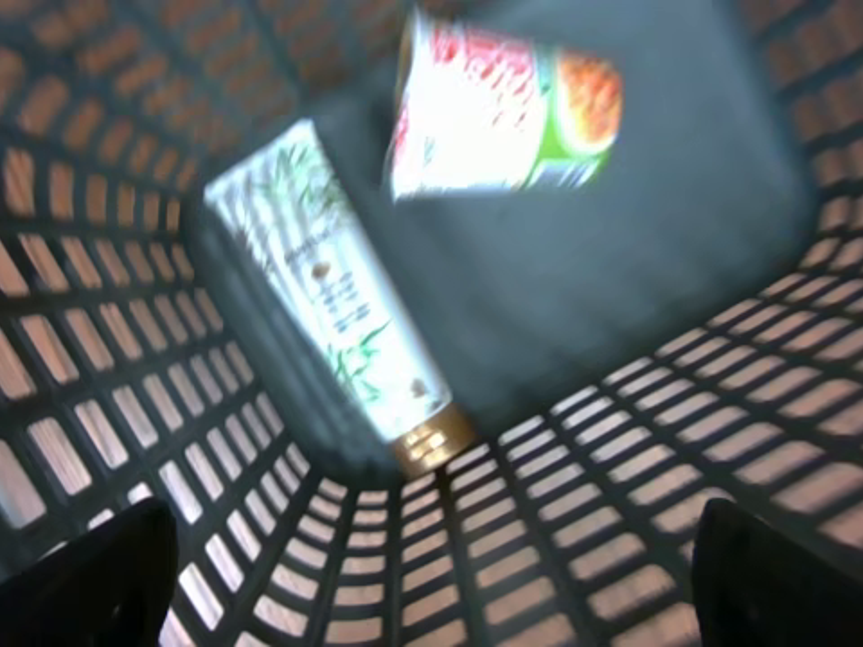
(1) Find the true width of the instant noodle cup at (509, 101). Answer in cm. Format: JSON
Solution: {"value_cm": 7.5}
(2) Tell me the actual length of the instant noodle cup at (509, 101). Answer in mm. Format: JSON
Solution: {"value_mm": 115}
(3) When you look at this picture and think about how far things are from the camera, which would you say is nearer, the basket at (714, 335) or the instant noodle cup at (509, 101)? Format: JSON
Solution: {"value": "instant noodle cup"}
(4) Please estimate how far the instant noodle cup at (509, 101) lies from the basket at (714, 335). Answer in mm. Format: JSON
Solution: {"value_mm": 177}
